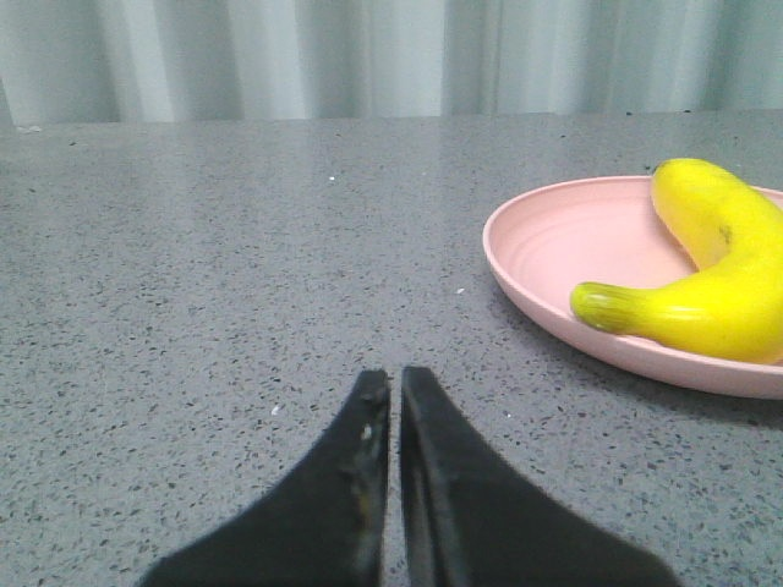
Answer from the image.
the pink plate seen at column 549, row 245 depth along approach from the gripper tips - 218mm
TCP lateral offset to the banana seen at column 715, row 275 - Right by 121mm
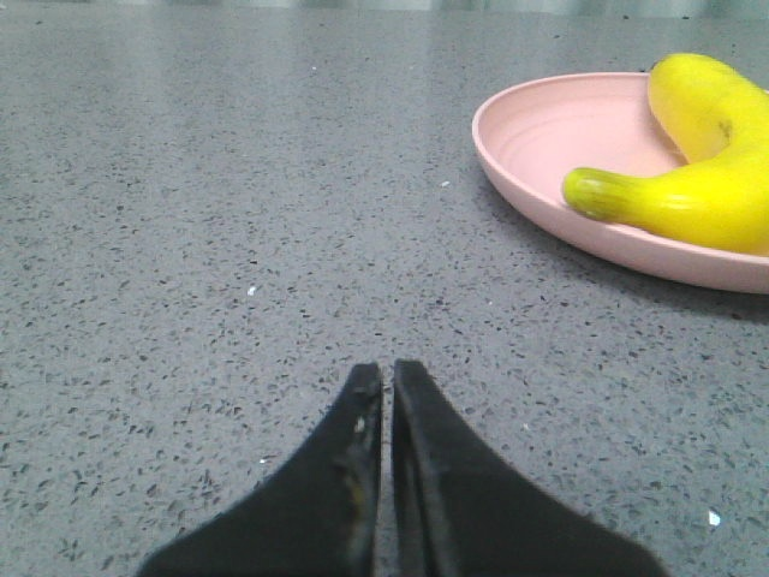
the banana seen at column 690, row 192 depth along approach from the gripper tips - 98mm
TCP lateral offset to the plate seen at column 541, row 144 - Right by 85mm
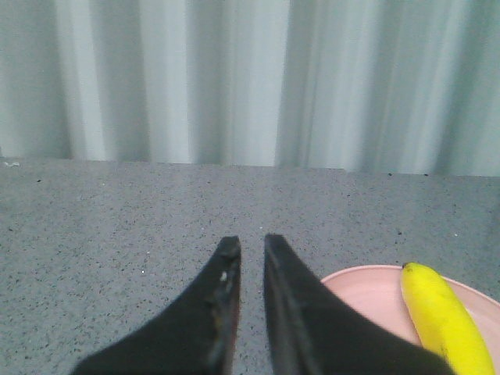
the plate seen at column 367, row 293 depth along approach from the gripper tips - 202mm
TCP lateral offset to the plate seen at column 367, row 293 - Right by 113mm
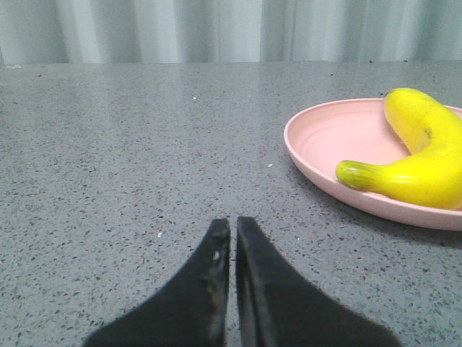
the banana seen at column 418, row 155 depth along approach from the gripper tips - 113mm
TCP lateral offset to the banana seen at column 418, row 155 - Right by 119mm
